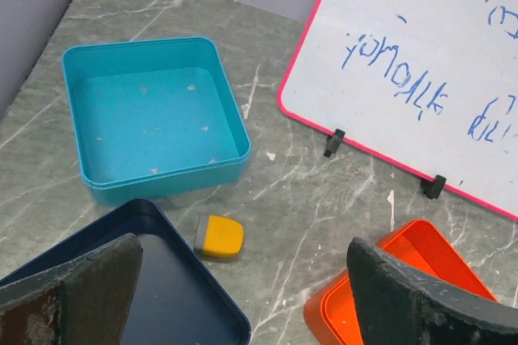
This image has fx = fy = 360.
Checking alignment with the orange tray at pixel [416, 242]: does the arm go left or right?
Right.
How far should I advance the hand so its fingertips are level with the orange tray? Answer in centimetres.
About 16.8 cm.
